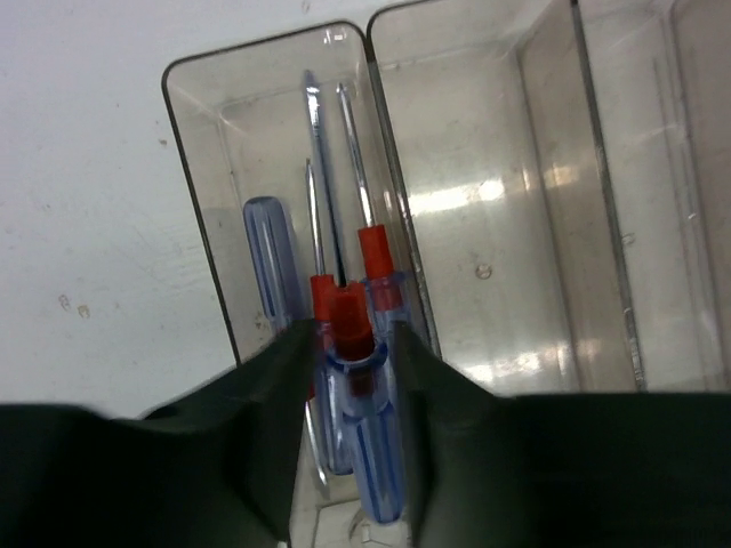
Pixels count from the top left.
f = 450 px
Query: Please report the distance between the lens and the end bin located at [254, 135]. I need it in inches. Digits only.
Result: 7.9
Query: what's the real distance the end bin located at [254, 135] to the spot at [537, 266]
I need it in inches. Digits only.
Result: 5.7
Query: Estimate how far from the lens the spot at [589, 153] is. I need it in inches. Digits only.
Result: 8.0
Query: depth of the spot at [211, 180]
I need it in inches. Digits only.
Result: 8.0
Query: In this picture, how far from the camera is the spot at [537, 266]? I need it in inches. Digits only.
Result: 8.3
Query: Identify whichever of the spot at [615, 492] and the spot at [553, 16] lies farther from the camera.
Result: spot at [553, 16]
